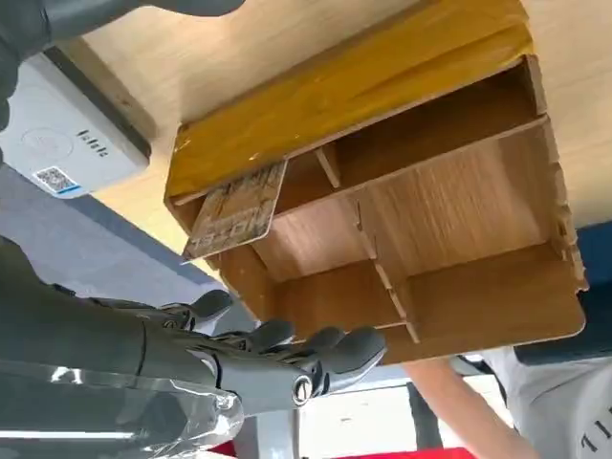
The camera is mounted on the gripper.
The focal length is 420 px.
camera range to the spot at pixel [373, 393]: 351.1cm
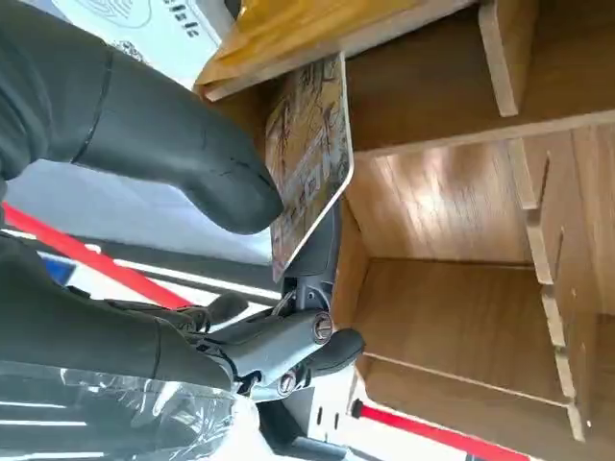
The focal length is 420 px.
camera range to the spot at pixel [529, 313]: 19.6cm
